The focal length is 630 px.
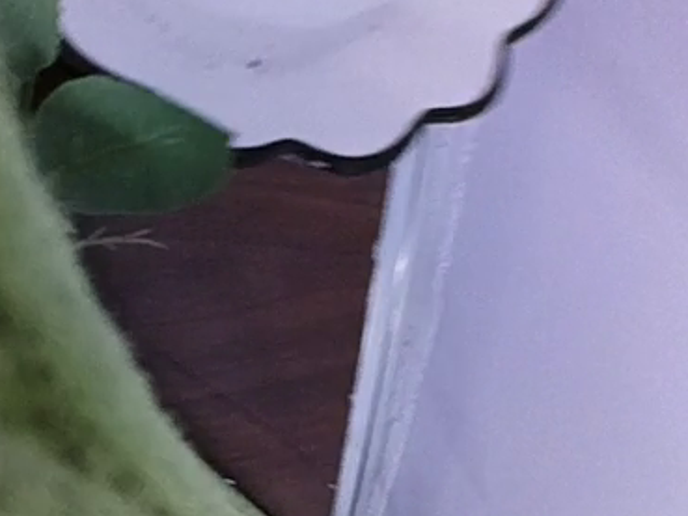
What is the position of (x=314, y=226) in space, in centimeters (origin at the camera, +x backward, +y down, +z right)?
(-19.5, -1.0, -0.9)

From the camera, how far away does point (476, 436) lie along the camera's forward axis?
282mm

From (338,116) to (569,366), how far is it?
0.152m

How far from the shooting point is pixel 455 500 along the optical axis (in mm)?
298

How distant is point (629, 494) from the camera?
0.215 meters

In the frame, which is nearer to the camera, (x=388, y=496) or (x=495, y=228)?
(x=495, y=228)

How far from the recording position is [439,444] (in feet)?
0.998

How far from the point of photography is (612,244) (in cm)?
21.4

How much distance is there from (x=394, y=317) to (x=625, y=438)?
10.9 centimetres

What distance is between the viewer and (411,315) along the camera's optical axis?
0.277m

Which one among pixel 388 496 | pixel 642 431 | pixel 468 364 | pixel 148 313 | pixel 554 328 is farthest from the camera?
pixel 388 496

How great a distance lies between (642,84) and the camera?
194 mm

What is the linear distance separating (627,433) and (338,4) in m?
0.179

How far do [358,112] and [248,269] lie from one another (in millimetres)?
68

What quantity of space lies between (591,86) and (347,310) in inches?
4.69

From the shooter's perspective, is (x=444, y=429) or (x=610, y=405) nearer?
(x=610, y=405)

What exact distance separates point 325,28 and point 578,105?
4.53 inches

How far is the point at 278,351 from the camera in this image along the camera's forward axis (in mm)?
206

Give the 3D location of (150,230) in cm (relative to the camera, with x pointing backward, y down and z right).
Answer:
(-16.5, -0.8, -5.2)

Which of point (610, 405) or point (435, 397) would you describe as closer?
point (610, 405)

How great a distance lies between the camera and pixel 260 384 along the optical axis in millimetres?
207

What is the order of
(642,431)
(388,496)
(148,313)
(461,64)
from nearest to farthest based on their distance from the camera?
1. (461,64)
2. (148,313)
3. (642,431)
4. (388,496)

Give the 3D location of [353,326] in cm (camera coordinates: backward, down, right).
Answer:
(-21.9, 2.4, 0.3)
